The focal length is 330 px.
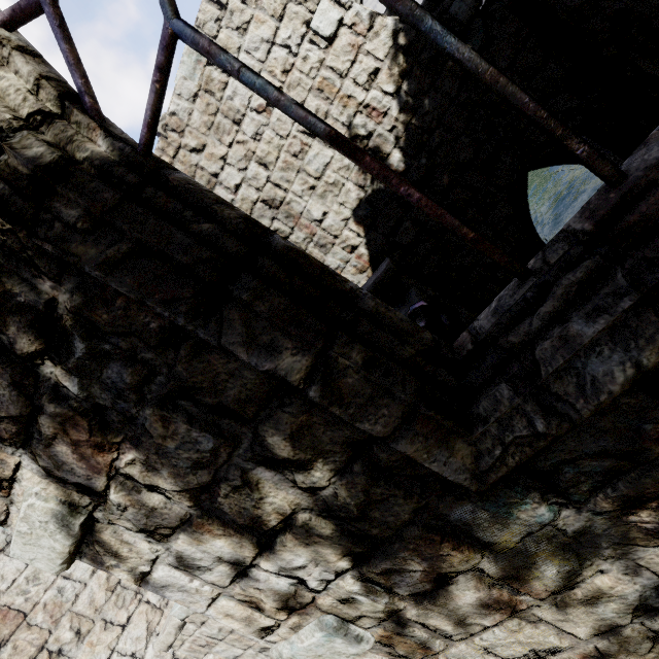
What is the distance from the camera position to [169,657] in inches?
220

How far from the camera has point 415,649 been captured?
6.32 feet

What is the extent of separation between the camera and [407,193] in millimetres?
1066

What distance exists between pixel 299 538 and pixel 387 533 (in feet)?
1.40

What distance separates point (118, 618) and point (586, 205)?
8.26 meters

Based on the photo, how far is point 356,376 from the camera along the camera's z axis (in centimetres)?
114

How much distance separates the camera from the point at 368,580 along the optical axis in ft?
5.51

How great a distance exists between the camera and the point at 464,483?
4.00ft

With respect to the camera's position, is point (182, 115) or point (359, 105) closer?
point (359, 105)

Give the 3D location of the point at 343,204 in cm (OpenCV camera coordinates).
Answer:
(26, -233, 615)

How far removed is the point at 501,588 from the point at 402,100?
20.5ft

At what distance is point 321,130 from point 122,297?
86 cm

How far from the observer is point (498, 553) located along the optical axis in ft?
4.80

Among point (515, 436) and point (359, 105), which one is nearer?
point (515, 436)

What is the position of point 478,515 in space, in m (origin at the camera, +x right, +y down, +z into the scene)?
(0.62, 0.77, 1.37)

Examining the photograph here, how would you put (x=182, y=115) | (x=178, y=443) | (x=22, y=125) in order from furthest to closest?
(x=182, y=115)
(x=178, y=443)
(x=22, y=125)

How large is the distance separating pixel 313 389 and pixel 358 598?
1.41 metres

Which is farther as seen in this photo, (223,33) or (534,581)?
(223,33)

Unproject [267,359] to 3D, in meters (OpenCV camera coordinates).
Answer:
(-0.21, 0.10, 1.09)

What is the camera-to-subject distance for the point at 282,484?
1.44 meters

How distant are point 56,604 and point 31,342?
6829 millimetres

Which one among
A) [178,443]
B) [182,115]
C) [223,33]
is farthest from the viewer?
[182,115]

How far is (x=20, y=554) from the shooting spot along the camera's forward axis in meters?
1.82
